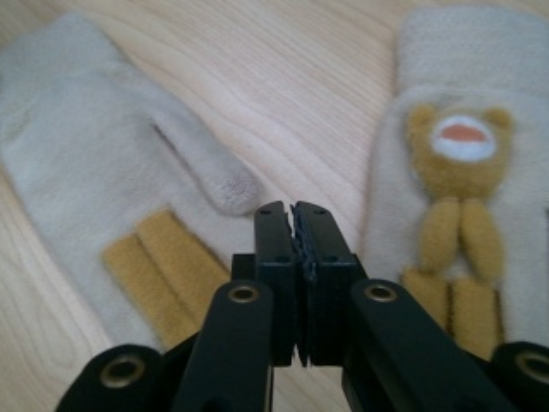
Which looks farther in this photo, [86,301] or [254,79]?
[254,79]

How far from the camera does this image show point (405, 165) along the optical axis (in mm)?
166

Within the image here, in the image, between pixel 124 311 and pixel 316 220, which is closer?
pixel 316 220

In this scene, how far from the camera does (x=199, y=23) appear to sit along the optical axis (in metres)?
0.220

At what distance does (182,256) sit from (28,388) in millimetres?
83

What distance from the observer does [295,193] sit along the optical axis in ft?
0.582

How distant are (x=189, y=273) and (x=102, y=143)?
0.232ft

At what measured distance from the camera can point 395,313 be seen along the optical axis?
0.214 feet

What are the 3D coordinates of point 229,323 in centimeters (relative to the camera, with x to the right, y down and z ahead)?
(-0.8, 1.9, 6.2)

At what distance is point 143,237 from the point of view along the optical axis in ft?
0.507

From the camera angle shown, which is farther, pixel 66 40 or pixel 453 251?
pixel 66 40

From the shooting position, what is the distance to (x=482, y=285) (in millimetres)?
145

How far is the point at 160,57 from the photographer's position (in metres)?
0.210

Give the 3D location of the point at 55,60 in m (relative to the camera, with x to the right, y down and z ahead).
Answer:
(-0.115, -0.077, 0.191)

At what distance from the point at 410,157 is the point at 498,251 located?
0.050m

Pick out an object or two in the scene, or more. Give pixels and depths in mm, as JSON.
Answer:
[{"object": "bear glove", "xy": [477, 172], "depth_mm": 149}, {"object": "plain glove", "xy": [93, 162], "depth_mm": 160}]

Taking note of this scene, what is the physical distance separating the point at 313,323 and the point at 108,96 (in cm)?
14.6

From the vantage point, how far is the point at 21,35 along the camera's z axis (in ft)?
0.730
